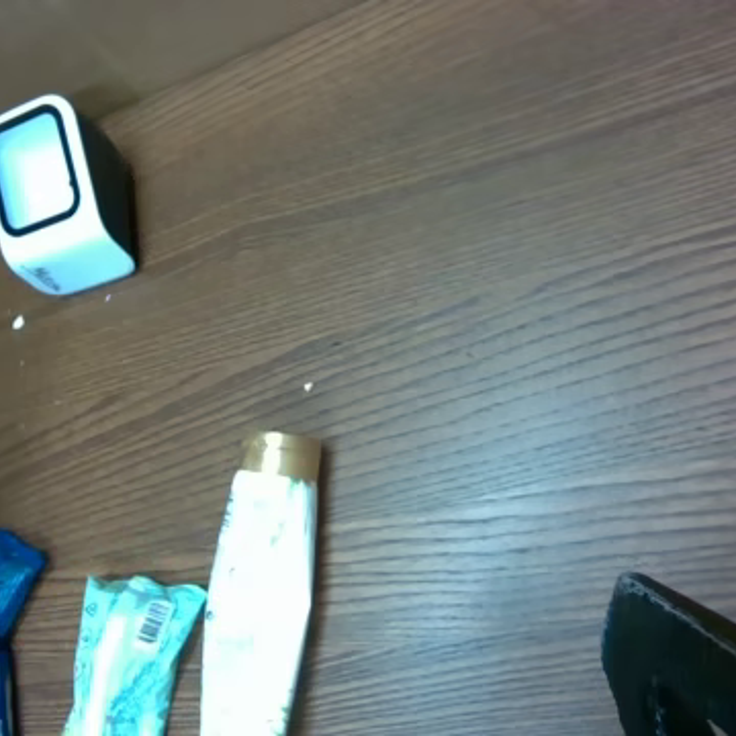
**Question:** In the photo, is the white tube further right or further left than the white barcode scanner?
**Answer:** right

**Question:** As seen in this image, should the gripper go down or up to get clear of the teal packet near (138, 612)?
**Answer:** up

**Question:** Judging by the photo, is the teal packet more to the left or more to the right than the white tube?
**Answer:** left

**Question:** Looking at the picture, is the white tube down or up from the white barcode scanner? Just say which.
**Answer:** down

**Question:** Does a forward translation of 11 cm carry the gripper's fingertips past the point level with the teal packet?
**Answer:** no

**Question:** Determine whether a 20 cm forward translation of the gripper leaves the fingertips short of the point level with the white barcode scanner.
**Answer:** yes

